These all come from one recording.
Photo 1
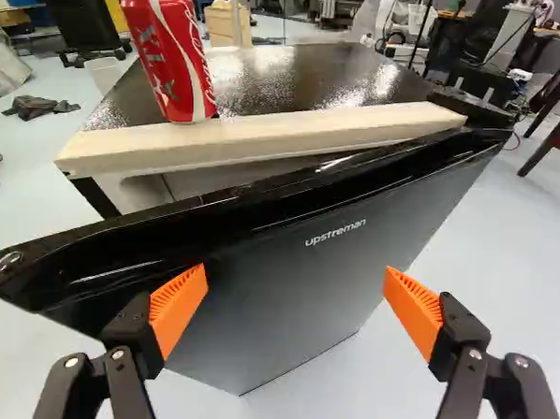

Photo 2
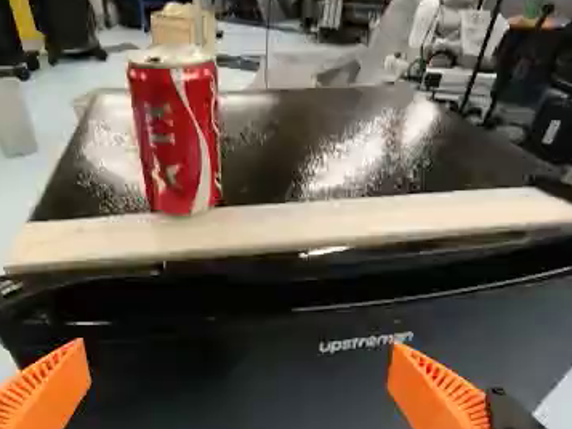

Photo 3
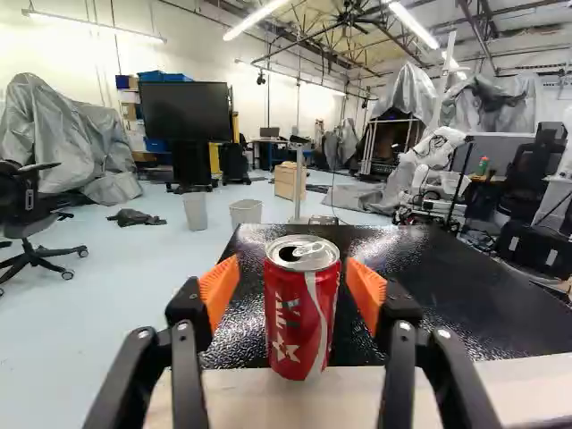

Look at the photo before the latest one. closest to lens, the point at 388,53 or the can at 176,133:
The can at 176,133.
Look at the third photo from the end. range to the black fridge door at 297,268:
0.247 m.
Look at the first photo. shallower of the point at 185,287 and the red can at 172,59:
The point at 185,287.
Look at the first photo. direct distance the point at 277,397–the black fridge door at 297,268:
0.695 m.
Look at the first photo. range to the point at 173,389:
0.719 m.
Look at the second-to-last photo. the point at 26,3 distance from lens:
4.259 m.
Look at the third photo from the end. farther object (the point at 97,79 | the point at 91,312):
The point at 97,79.
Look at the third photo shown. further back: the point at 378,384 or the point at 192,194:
The point at 192,194.
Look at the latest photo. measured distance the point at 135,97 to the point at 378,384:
5.171 m.
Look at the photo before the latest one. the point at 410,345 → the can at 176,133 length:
0.229 m.
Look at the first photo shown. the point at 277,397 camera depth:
0.685 m.
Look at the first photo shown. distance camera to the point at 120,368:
0.098 m.
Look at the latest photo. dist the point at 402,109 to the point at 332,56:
4.253 m.
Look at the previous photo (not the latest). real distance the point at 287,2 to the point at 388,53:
5.296 m.
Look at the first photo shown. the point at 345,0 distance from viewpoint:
4.420 m.
